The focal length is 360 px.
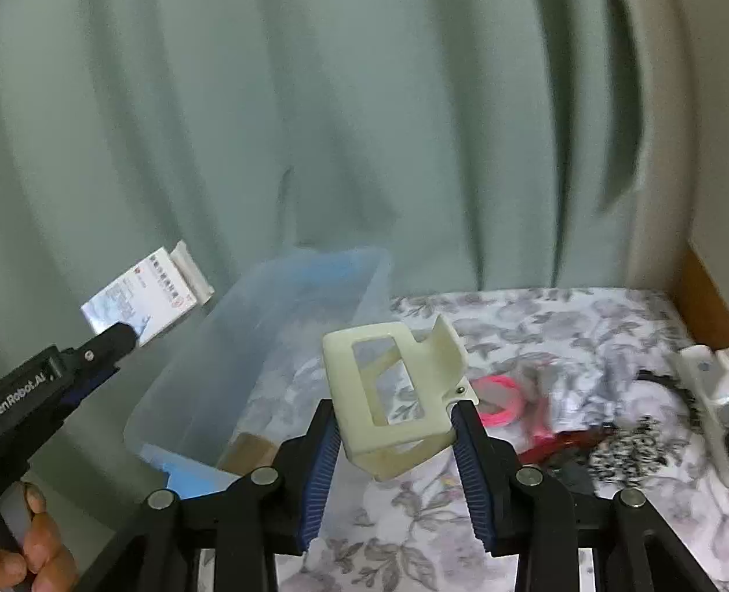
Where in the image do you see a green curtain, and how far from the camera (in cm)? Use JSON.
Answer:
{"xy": [269, 109], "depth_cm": 44.6}

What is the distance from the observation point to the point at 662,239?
380 mm

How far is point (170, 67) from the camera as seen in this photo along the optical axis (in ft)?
1.143

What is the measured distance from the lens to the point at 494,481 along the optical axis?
7.3 centimetres

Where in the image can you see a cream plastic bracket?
(385, 387)

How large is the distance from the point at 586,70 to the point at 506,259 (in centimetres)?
28.7

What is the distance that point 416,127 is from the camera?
41.3 centimetres

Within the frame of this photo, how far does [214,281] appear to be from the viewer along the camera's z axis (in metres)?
0.569

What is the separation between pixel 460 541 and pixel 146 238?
1.668 feet

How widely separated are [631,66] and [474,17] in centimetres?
18.8

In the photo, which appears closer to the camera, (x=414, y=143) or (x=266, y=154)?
(x=414, y=143)

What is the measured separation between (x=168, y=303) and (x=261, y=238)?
34.0cm

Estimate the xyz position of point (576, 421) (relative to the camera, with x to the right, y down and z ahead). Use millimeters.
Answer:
(185, 110, 258)

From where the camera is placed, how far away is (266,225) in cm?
52.4

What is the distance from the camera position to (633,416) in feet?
0.952

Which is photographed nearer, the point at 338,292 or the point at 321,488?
the point at 321,488

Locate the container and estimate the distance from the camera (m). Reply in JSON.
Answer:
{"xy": [246, 347], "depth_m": 0.454}

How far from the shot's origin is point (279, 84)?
41.0cm

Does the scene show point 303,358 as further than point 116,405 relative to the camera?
Yes

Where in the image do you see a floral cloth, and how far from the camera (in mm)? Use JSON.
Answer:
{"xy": [463, 573], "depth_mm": 228}

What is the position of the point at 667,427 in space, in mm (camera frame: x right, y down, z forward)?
(323, 138, 258)
